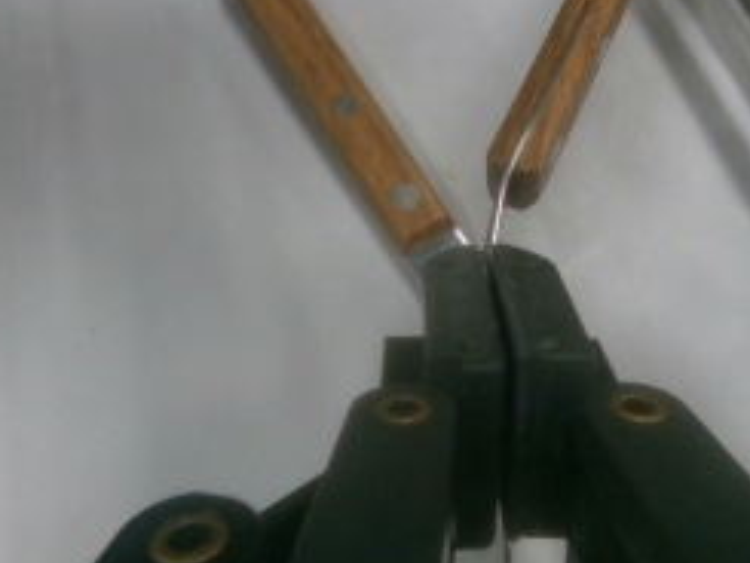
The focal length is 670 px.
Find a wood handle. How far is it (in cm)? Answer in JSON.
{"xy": [408, 209], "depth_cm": 13.9}
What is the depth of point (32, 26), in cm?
18.1
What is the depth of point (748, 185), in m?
0.145
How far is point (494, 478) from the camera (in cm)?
7.8
